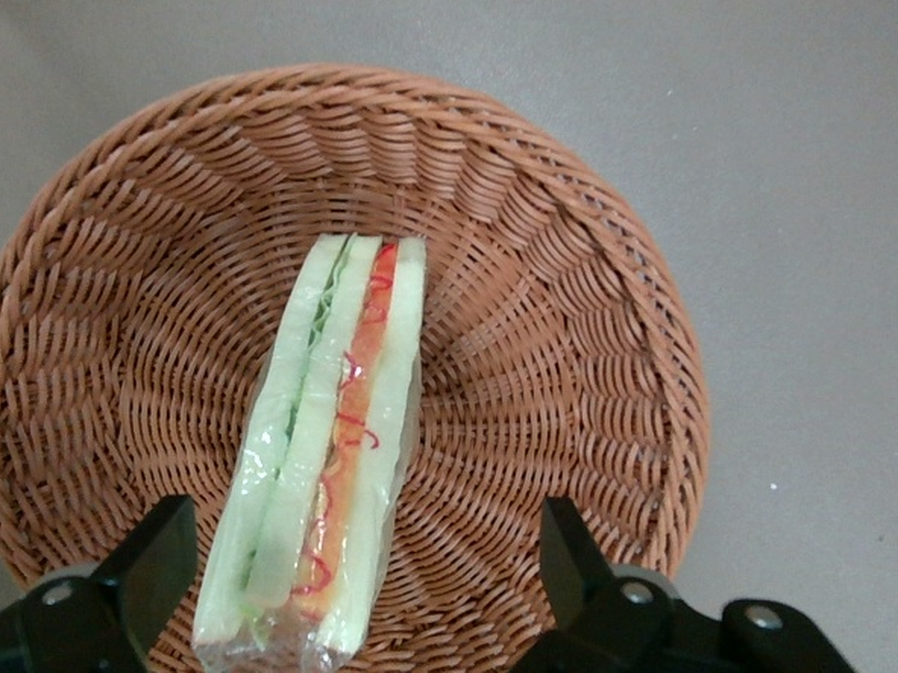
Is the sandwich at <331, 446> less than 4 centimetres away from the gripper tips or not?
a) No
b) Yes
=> b) Yes
